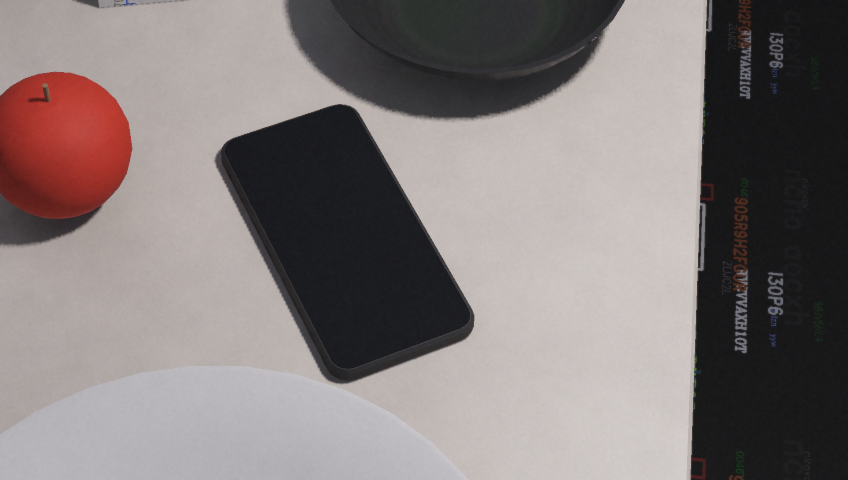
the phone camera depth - 88.9 centimetres
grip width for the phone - 7.3 centimetres
